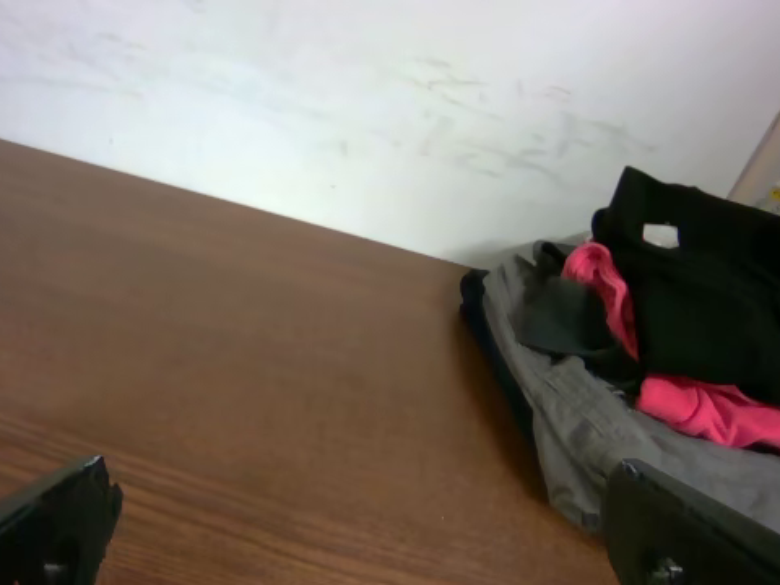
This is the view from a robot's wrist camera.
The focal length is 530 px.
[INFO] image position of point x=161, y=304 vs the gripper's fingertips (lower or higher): higher
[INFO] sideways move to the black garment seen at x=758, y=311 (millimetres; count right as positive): 248
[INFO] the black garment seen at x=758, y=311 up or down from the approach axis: down
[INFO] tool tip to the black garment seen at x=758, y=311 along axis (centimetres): 22.1
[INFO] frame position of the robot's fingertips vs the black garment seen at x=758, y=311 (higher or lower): lower
